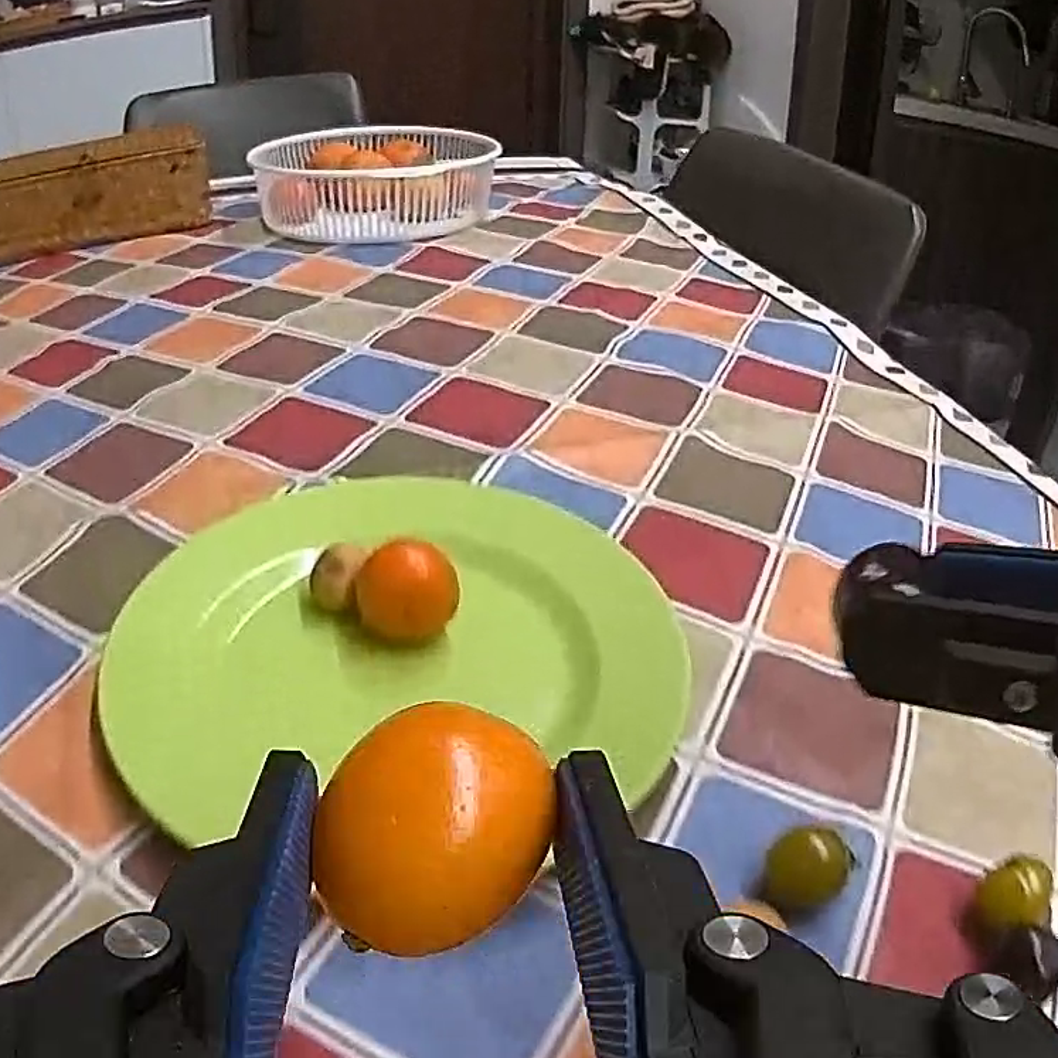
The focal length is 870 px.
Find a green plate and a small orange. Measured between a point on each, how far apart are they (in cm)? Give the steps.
Green plate: pixel (218, 667), depth ≈ 32.9 cm
Small orange: pixel (431, 833), depth ≈ 10.9 cm
Gap in the image plane ≈ 8.3 cm
Depth gap = 32.9 - 10.9 = 22.0 cm
Straight-line distance = √(gap in the image plane² + depth gap²) = √(8.3² + 22.0²) = 23.5 cm
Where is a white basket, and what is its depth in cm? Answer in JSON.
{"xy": [446, 194], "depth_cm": 79.3}
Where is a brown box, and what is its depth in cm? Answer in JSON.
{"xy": [46, 201], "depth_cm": 79.1}
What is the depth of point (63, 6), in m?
1.559
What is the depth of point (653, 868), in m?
0.094
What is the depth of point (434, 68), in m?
2.154
